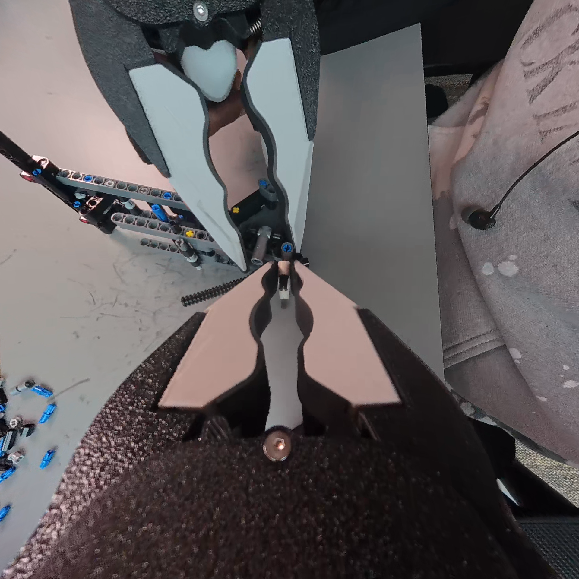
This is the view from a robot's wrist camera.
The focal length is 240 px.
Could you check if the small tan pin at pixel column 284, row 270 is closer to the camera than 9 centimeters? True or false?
false

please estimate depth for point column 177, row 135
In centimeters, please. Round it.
11 centimeters

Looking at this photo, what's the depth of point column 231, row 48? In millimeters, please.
118 millimeters

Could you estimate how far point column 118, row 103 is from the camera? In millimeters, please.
102 millimeters

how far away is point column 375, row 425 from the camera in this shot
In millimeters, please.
60 millimeters

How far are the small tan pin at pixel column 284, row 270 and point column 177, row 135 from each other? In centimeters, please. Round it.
8 centimeters

